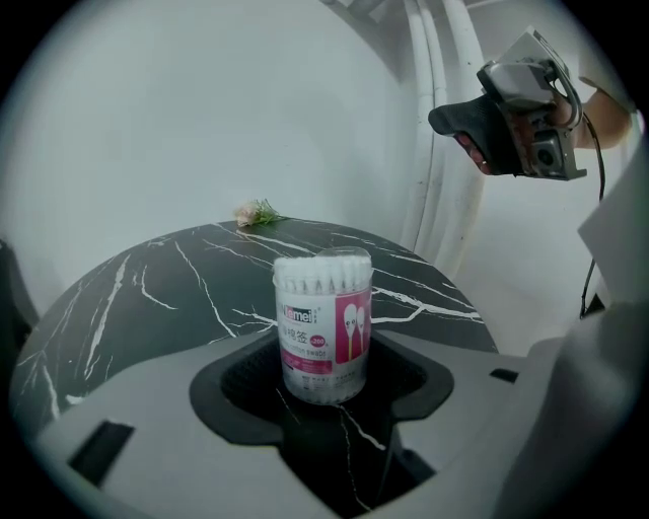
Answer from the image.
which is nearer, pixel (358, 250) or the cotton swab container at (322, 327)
cotton swab container at (322, 327)
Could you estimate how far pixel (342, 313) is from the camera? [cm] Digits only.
6.2
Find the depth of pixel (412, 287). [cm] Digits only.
20.0
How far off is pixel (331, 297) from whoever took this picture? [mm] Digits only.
61
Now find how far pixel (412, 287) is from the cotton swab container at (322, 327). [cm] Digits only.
18.8
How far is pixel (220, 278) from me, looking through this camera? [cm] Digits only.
19.8
